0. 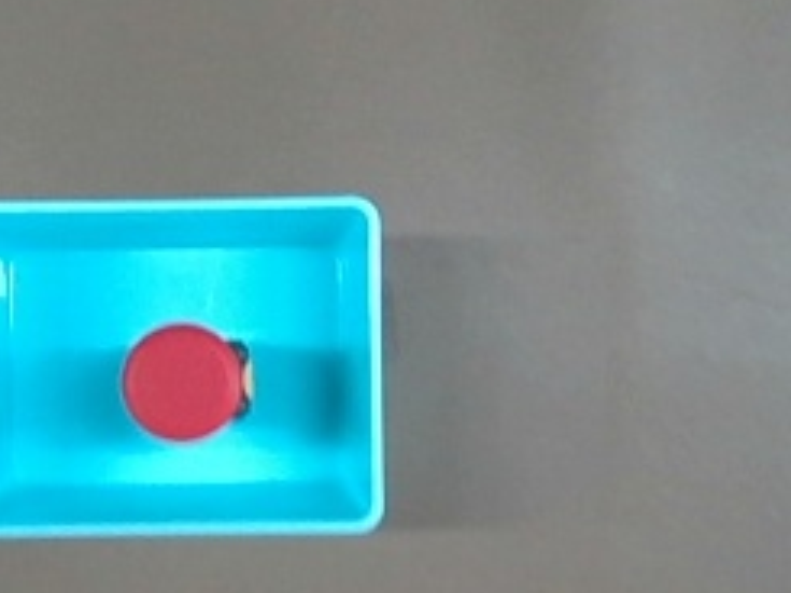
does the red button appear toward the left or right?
left
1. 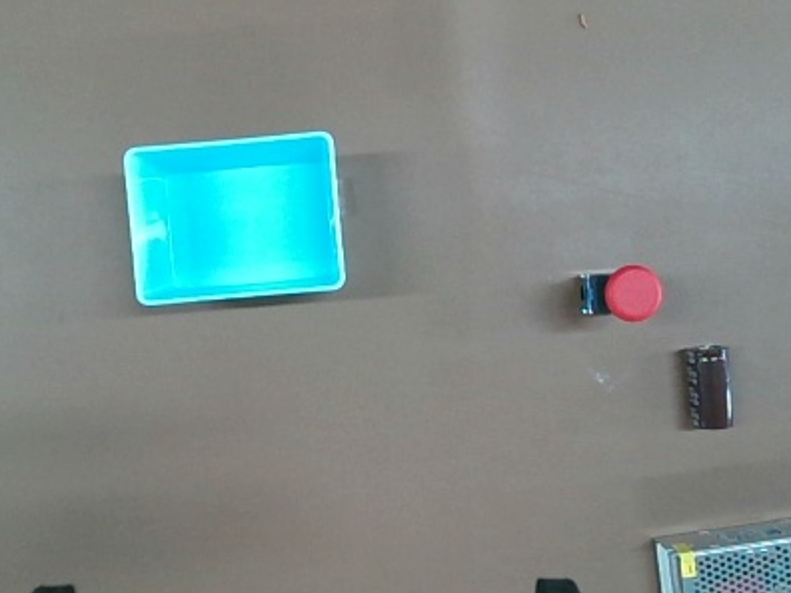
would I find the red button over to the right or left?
right
